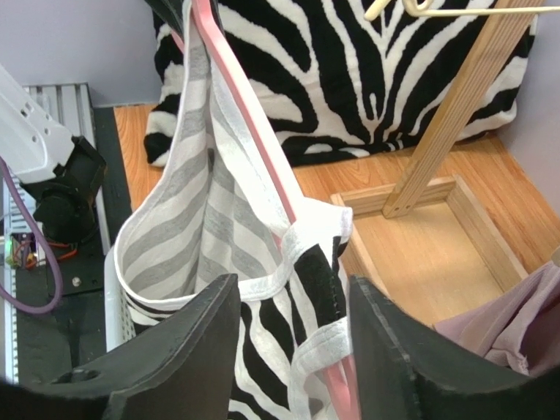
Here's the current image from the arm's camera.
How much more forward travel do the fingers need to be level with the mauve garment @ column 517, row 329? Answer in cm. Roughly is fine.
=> 9 centimetres
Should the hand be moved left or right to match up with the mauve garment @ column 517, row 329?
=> right
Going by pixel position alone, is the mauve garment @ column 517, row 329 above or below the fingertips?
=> below
